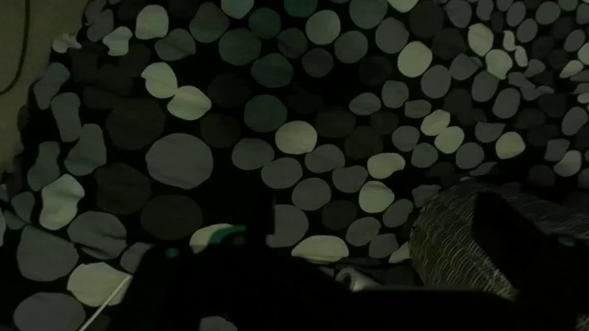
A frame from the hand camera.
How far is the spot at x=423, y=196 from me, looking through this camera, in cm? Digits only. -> 55.1
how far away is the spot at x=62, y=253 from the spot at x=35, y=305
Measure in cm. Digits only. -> 10.1
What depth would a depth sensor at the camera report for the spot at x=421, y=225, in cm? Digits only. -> 55.1
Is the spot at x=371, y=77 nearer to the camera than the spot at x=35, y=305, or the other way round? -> spot at x=371, y=77
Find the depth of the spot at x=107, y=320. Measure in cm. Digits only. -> 59.3
